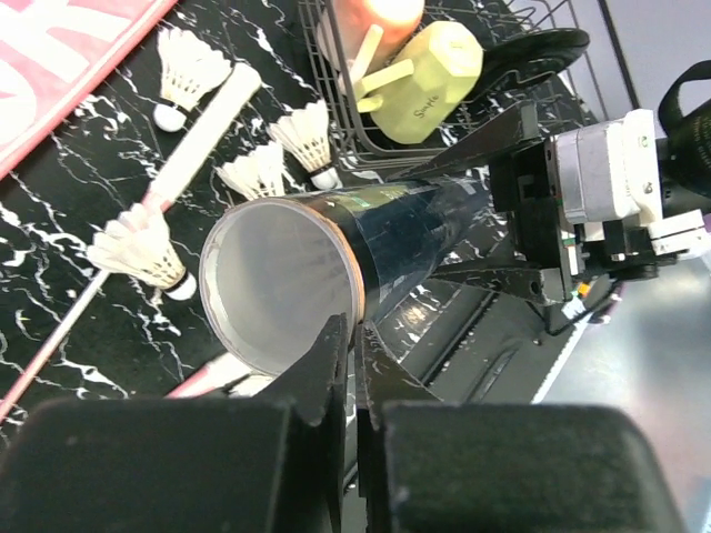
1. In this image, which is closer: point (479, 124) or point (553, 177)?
Point (553, 177).
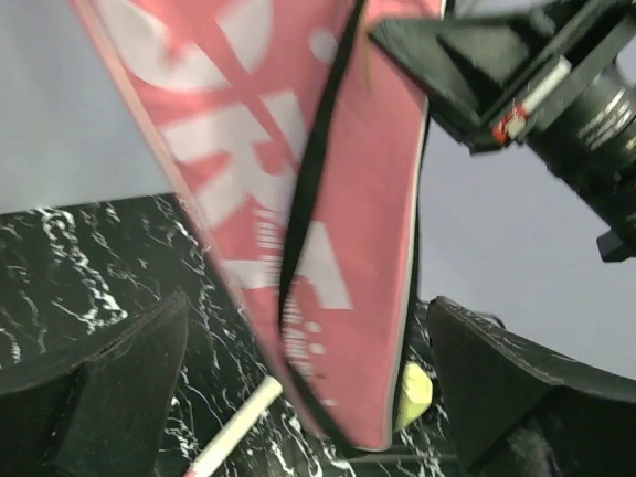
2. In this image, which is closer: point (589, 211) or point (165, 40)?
Point (165, 40).
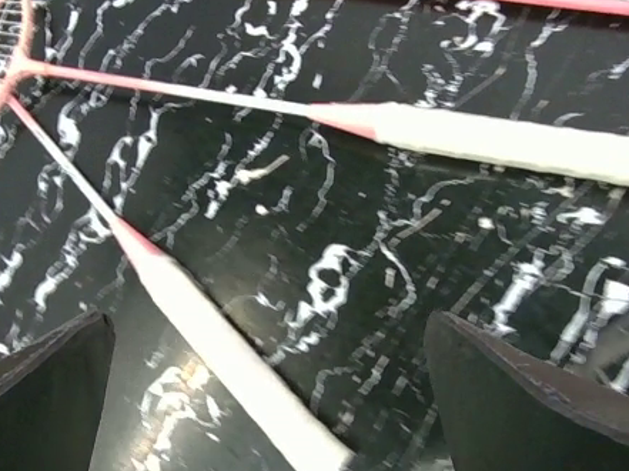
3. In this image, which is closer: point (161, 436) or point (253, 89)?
Point (161, 436).
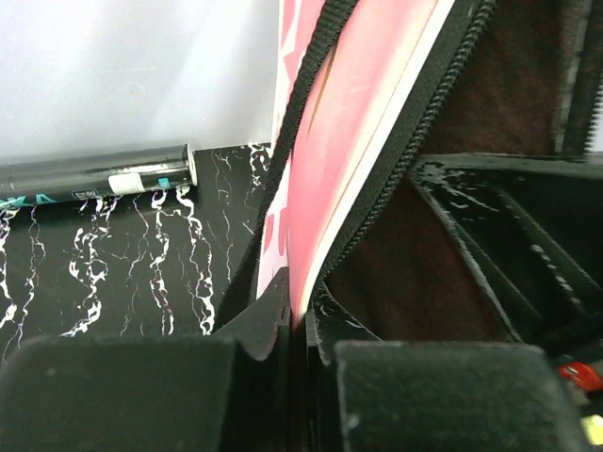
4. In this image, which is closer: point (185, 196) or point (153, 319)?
Point (153, 319).
